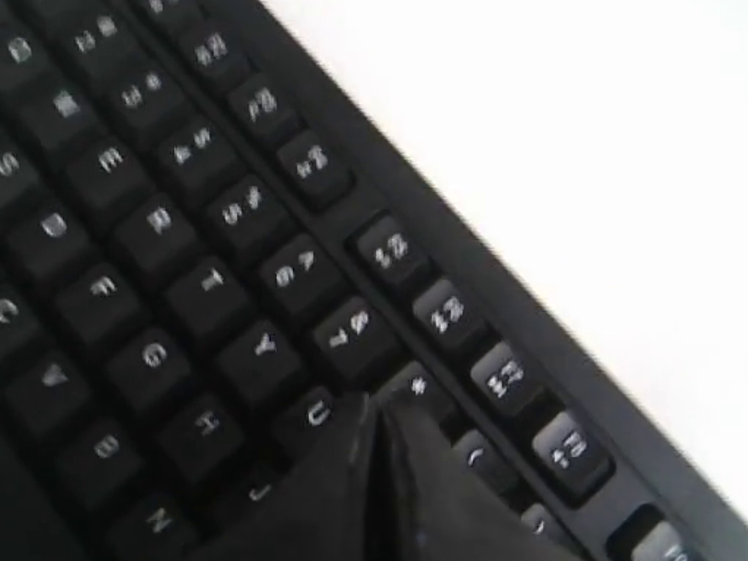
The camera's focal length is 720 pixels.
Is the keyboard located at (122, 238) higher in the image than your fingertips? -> Yes.
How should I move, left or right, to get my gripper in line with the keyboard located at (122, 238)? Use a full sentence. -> Relative to the gripper, the keyboard is on the left.
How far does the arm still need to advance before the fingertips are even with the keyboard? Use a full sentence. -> The keyboard lies ahead of the gripper tips, along the gripper axis, by 0.055 m.
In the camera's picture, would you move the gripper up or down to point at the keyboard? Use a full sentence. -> In the wrist camera image, pointing straight at the keyboard requires the gripper to move up.
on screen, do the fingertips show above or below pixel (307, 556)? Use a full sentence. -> The fingertips appear above pixel (307, 556) in the picture.
